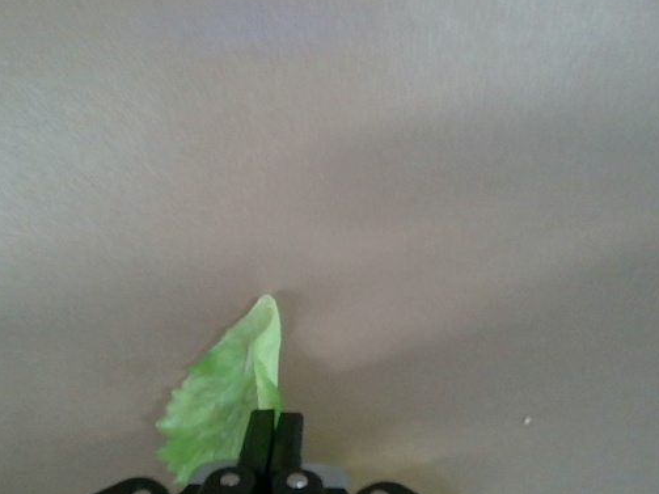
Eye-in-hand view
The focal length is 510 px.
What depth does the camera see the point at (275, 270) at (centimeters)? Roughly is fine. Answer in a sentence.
From where the picture was taken, the point at (275, 270) is about 17 centimeters away.

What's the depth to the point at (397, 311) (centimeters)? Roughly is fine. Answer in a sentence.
The point at (397, 311) has a depth from the camera of 18 centimeters.

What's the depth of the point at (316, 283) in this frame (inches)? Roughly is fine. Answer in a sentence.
The camera is separated from the point at (316, 283) by 7 inches.

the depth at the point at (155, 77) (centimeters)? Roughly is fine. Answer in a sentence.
From the lens, the point at (155, 77) is about 16 centimeters away.

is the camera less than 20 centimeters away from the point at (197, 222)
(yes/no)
Yes

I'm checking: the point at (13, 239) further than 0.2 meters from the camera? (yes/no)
No

